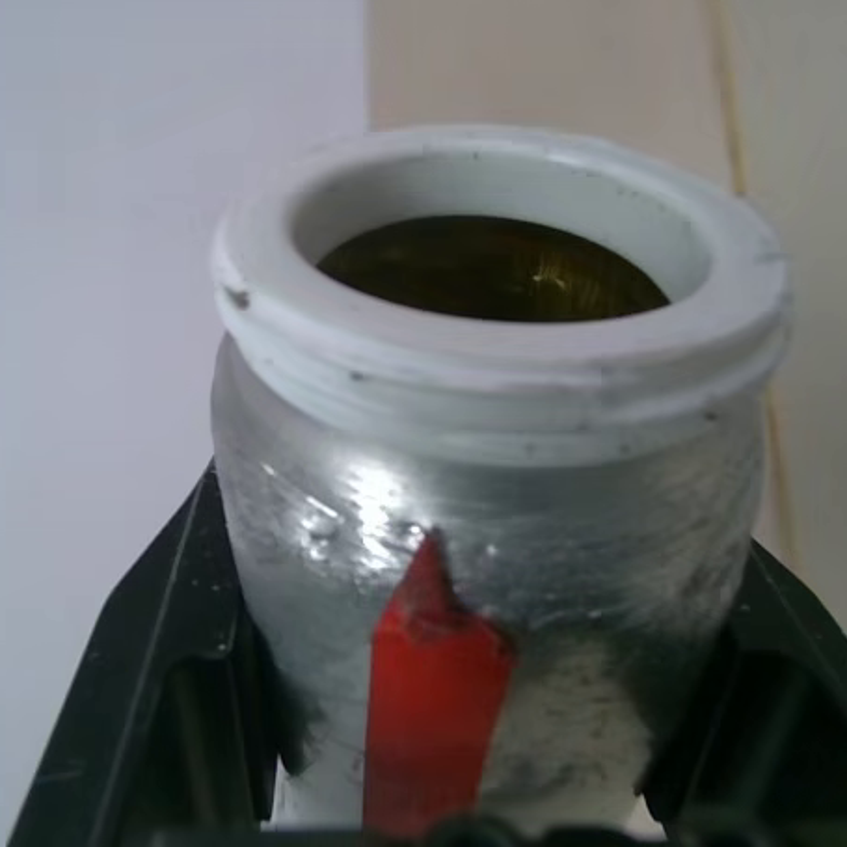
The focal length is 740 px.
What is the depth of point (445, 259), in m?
0.067
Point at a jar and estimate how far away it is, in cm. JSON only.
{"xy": [589, 488], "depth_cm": 5.3}
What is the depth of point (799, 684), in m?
0.060
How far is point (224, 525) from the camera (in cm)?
7.1
